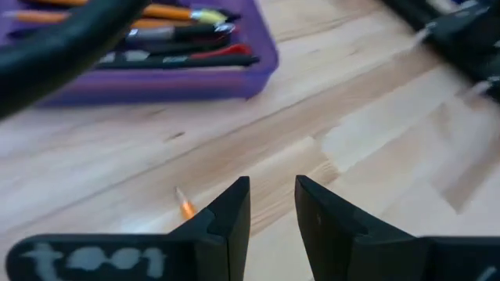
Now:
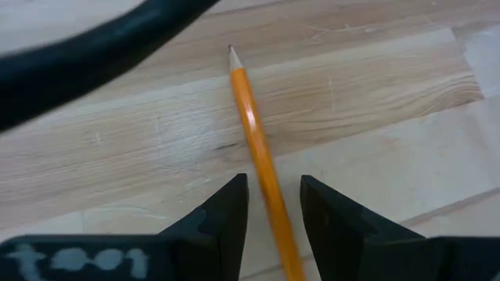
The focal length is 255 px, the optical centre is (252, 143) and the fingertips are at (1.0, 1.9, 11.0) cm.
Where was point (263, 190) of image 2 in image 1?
out of view
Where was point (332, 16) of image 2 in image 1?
[236, 147]
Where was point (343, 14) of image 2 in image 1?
[243, 144]
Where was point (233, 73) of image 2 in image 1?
[182, 206]
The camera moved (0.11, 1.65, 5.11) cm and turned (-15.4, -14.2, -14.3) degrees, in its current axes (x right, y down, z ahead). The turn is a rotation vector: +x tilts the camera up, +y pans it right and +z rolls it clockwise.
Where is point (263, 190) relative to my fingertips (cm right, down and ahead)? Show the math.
In image 1: out of view, so can't triangulate
Depth ≈ 9.2 cm
Right of the camera = (x - centre x) * depth / focal length = (263 - 252) * 9.2 / 255 = 0.4 cm
Down from the camera = (y - centre y) * depth / focal length = (190 - 143) * 9.2 / 255 = 1.7 cm
Offset = (right, down, depth) - fingertips = (0.4, 1.7, 9.2) - (1.0, 1.9, 11.0) = (-0.6, -0.2, -1.8) cm
Would the fingertips close on that exact spot? yes
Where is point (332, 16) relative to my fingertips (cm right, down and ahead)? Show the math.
In image 1: (236, 147)
Lens distortion: small
Corrected for the turn = (236, 147) rotated by (15.4, 14.2, 14.3) degrees = (308, 81)
Shift in y = 81 - 16 = 65 px
Pixels from centre = 81 - 143 = -62 px
Depth = (focal length * move down - pixels from centre * move ahead) / shift = (255 * 1.65 - (-62) * 5.11) / 65 = (420.75 - (-316.82)) / 65 = 737.57 / 65 = 11.3 cm
Right of the camera = (x - centre x) * depth / focal length = (332 - 252) * 11.3 / 255 = 3.5 cm
Down from the camera = (y - centre y) * depth / focal length = (16 - 143) * 11.3 / 255 = -5.6 cm
Offset = (right, down, depth) - fingertips = (3.5, -5.6, 11.3) - (1.0, 1.9, 11.0) = (2.5, -7.5, 0.3) cm
Would the fingertips close on that exact spot? no
